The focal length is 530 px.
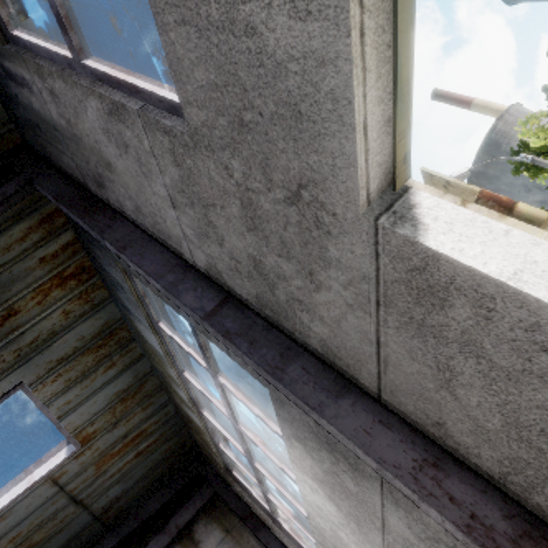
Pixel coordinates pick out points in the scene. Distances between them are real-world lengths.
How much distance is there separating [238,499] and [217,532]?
66cm

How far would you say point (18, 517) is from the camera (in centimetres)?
807

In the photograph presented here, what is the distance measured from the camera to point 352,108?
1.53 m

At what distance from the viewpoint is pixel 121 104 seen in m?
2.59

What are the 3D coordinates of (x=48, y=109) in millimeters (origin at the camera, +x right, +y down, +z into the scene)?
(-1645, -1199, 3524)

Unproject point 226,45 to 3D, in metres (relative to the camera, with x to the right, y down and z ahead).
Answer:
(-0.16, -0.77, 1.69)

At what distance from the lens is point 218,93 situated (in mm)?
1921

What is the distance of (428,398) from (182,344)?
3.75 metres

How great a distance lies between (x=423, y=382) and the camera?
2.37 metres

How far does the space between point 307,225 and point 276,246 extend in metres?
0.35

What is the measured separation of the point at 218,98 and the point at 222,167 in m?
0.41

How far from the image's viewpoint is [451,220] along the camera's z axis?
5.89ft

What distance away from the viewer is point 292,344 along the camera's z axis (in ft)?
10.1

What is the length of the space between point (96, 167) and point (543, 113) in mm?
24832

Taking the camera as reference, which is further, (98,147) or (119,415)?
(119,415)

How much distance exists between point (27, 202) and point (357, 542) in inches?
178

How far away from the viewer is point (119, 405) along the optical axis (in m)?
8.25

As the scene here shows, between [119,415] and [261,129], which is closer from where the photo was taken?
[261,129]

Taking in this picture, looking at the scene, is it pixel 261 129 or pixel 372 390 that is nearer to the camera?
pixel 261 129

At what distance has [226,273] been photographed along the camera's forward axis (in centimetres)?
314

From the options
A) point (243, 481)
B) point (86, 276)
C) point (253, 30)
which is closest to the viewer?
point (253, 30)

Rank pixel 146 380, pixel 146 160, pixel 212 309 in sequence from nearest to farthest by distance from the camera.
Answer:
pixel 146 160, pixel 212 309, pixel 146 380

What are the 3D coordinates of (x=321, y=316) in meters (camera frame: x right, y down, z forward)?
(0.20, 0.18, 2.63)
